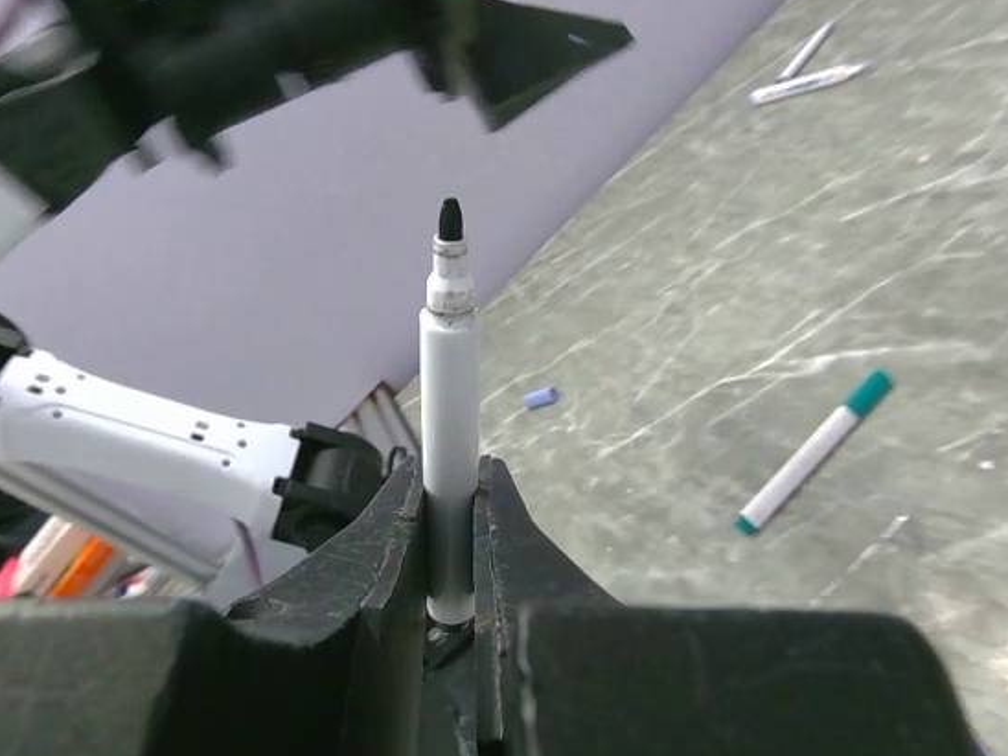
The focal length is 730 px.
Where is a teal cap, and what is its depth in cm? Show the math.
Location: (870, 392)
Endpoints: (852, 410), (888, 375)
Apparent size = sqrt((888 - 852)^2 + (410 - 375)^2) = 50 px
True size ≈ 2.9 cm
Depth = focal length * true size / apparent size = 730 * 2.9 / 50 = 42.3 cm
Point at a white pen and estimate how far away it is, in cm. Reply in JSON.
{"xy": [449, 427], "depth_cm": 11.6}
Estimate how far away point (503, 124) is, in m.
0.362
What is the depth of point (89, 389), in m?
0.474
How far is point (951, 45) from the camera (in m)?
0.556
